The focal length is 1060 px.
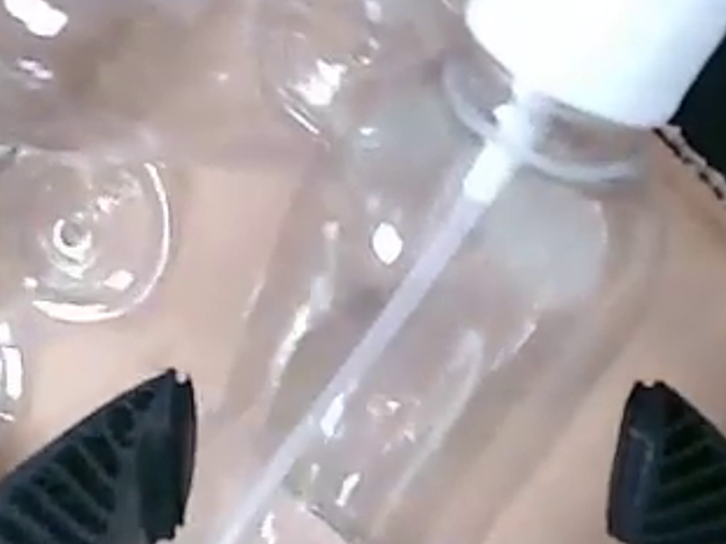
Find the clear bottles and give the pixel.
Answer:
[517, 302]

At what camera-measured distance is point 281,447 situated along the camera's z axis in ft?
0.61

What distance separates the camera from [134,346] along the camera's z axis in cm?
19.6

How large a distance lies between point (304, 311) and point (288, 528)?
0.129 ft

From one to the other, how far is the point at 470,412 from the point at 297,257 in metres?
0.04

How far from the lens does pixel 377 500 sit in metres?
0.18

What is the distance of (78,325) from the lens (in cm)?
19.8

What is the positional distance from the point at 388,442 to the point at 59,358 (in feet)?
0.22

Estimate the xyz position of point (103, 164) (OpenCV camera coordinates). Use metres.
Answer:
(-0.047, -0.019, 0.189)

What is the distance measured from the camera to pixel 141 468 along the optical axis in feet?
0.38

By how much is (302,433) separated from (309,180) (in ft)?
0.14

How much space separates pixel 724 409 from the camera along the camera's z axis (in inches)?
6.35

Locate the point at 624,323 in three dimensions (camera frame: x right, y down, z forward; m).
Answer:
(0.039, 0.008, 0.163)

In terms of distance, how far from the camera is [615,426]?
16.7 centimetres

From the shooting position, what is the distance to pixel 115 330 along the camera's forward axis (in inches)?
7.71
